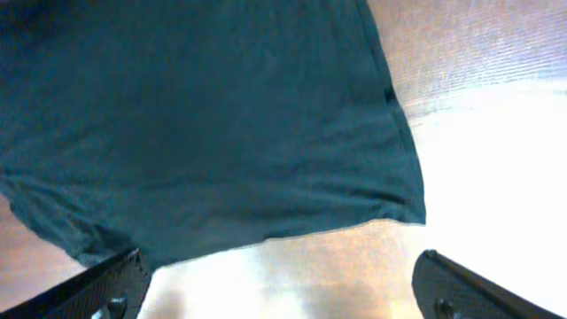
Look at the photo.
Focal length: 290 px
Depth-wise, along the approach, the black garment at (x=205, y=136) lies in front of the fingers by twenty-two centimetres.
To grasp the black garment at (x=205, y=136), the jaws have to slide left.
